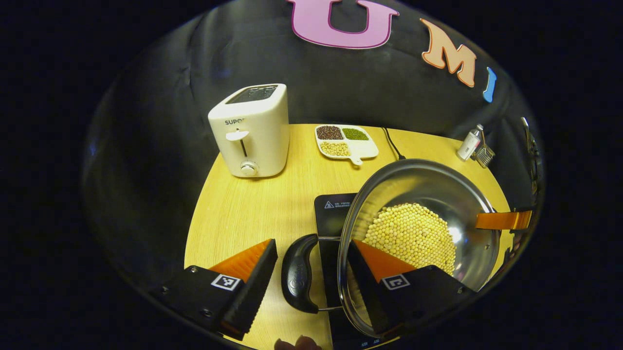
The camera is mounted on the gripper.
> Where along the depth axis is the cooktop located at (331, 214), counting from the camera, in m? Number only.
0.211
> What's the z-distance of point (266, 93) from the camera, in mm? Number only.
297
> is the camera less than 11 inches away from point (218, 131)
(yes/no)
Yes.
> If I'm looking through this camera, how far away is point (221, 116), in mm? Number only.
185
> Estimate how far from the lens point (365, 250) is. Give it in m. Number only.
0.116
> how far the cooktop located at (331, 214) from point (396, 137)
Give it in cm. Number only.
40.9
